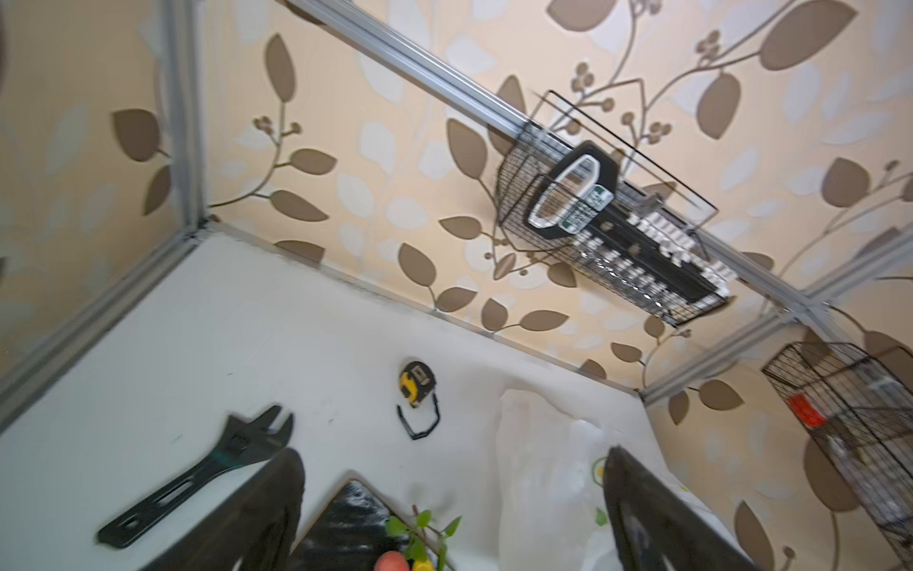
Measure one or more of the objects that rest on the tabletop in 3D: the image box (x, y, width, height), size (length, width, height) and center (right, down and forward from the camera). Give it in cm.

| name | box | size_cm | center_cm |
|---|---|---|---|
| yellow tape measure | [397, 361, 43, 80] | [11.1, 6.3, 3.6] | [-6.9, 18.6, 56.4] |

